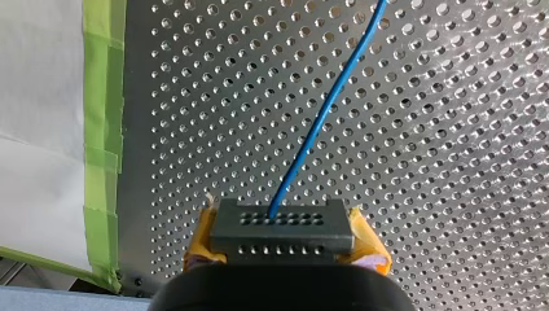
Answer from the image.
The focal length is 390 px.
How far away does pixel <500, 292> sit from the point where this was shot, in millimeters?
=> about 445 mm
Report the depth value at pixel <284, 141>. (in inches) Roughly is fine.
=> about 15 in
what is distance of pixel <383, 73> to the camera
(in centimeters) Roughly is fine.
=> about 34 cm
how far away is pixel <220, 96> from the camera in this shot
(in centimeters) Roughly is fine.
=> about 37 cm
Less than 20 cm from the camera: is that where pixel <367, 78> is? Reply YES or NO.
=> NO
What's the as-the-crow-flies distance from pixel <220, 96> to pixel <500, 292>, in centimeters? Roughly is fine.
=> about 38 cm
